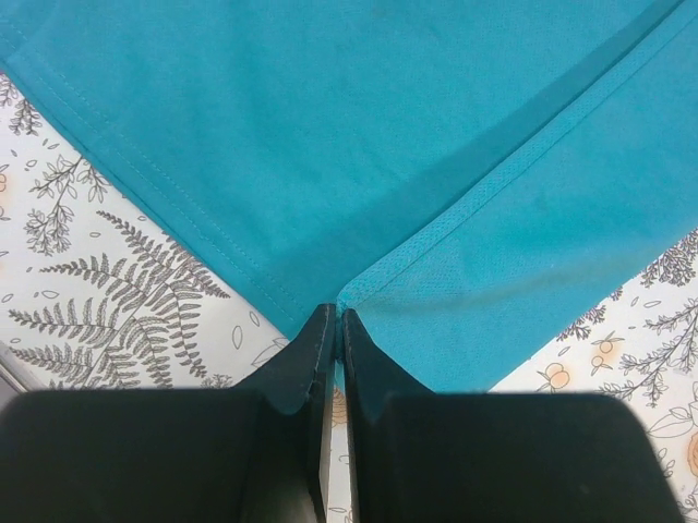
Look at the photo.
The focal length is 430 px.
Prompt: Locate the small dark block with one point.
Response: No small dark block in view, so I can't say.

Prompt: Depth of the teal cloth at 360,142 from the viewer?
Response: The depth is 203 mm.

